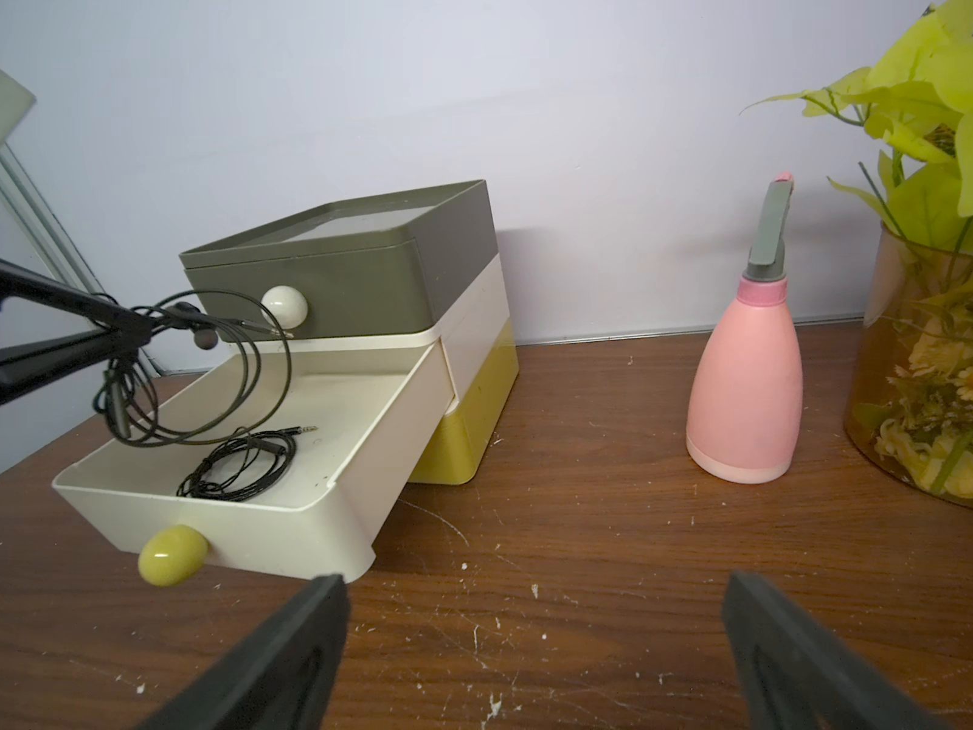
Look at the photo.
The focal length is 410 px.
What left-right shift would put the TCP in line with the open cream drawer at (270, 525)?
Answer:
Left: 134 millimeters.
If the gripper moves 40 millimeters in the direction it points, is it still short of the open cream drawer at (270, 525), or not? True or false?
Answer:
True.
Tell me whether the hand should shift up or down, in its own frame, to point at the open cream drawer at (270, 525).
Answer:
Down.
